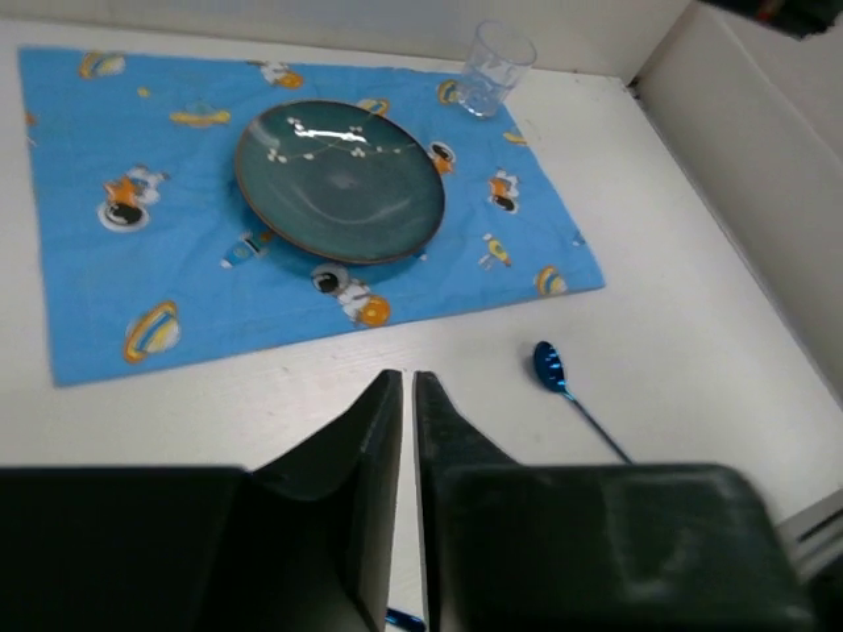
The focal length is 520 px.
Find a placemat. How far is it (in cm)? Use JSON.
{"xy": [165, 275], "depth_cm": 42.9}
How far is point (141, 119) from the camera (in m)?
0.495
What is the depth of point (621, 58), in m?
0.852
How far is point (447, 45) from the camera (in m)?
0.709
